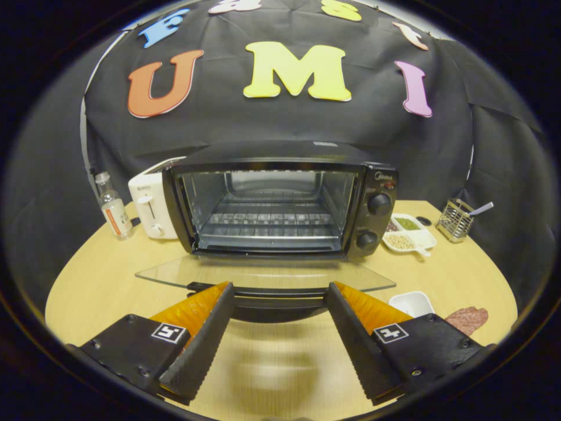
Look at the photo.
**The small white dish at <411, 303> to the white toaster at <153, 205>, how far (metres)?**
0.495 meters.

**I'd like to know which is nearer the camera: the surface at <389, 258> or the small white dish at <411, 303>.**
The small white dish at <411, 303>.

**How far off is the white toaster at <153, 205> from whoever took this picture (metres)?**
0.314 meters.

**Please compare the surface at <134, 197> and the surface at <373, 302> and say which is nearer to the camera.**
The surface at <373, 302>.

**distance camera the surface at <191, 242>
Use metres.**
0.295 meters.

